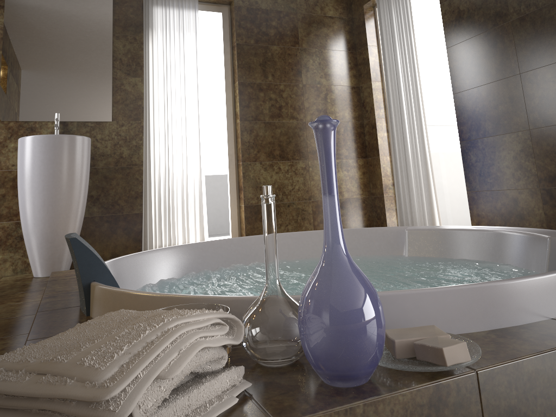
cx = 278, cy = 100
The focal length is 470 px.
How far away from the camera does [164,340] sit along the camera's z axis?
1.86 ft

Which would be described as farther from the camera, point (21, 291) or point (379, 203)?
point (379, 203)

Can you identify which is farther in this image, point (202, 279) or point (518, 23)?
point (518, 23)

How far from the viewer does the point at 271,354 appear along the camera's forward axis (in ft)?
2.52

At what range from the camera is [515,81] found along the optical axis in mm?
3003

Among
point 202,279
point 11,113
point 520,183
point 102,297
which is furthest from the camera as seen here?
point 11,113

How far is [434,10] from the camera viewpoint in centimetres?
456

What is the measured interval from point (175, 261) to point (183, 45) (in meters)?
2.21

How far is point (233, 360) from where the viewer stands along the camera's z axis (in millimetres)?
840

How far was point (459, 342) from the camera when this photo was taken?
72cm

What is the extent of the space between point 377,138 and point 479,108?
124 centimetres

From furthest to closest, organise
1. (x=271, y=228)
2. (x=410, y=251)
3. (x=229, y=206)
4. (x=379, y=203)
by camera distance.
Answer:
(x=379, y=203), (x=229, y=206), (x=410, y=251), (x=271, y=228)

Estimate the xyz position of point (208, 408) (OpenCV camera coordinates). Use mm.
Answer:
(-88, 391, 596)

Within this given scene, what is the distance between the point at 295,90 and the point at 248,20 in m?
0.77

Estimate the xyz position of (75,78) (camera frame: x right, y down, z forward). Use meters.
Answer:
(-1.56, -0.17, 3.61)

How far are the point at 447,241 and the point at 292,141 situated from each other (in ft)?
7.02

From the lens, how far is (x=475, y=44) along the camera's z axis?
10.8ft

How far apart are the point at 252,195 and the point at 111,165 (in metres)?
1.17

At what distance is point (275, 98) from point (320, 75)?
1.76ft

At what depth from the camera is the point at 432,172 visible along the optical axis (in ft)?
11.9

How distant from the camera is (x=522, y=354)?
2.55 feet

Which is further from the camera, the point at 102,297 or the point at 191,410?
the point at 102,297

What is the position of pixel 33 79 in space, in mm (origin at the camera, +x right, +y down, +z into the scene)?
(-1824, -161, 3499)
